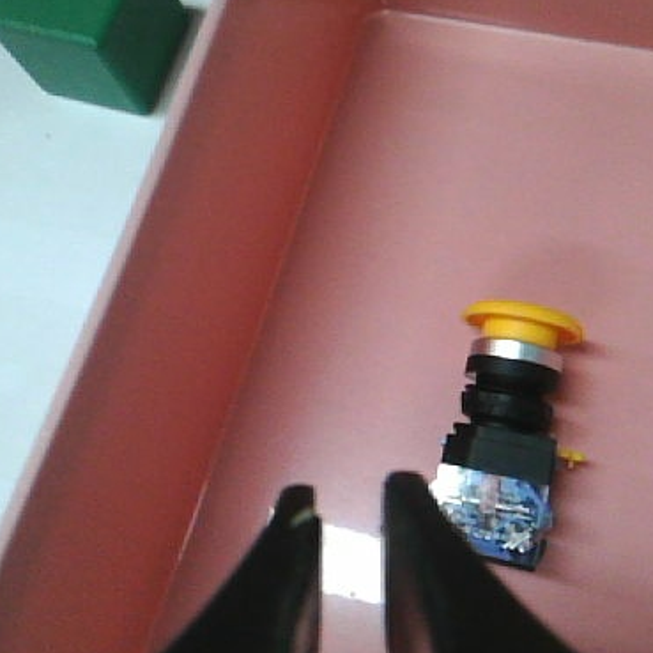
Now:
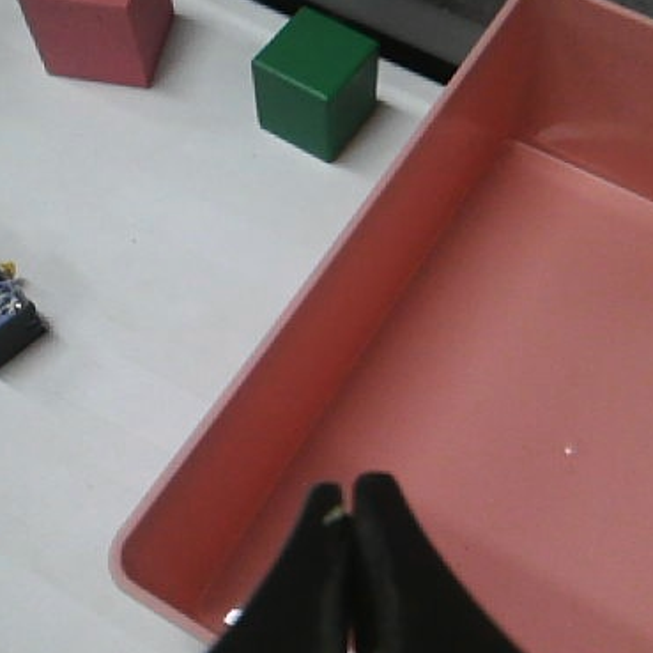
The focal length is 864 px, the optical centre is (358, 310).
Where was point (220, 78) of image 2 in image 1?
out of view
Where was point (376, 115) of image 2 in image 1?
[189, 31]
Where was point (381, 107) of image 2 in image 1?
[195, 16]
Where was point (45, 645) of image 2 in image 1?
out of view
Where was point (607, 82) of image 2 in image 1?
out of view
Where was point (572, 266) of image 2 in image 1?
[494, 167]
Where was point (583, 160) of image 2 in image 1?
[475, 12]
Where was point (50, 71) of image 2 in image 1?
out of view
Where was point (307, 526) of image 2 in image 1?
on the gripper
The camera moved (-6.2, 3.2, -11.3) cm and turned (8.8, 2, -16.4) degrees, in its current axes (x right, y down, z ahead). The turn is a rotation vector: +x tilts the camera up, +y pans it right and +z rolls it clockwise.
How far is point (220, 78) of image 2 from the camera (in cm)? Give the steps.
Same point in image 1: out of view, so can't triangulate
Depth ≈ 48.5 cm
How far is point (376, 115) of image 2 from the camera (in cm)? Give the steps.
Same point in image 1: (189, 31)
Lens distortion: small
Corrected for the turn = (189, 31) rotated by (-8.8, -2, 16.4) degrees = (230, 130)
Parallax in x = 230 − 376 = -146 px
Pixels from centre = 230 − 358 = -128 px
Depth = (focal length × move right − pixels from centre × move ahead) ÷ parallax = (864 × (-6.2) − (-128) × (-11.3)) ÷ (-146) = (-5356.8 − 1446.4) ÷ (-146) = -6803.2 ÷ (-146) = 46.6 cm
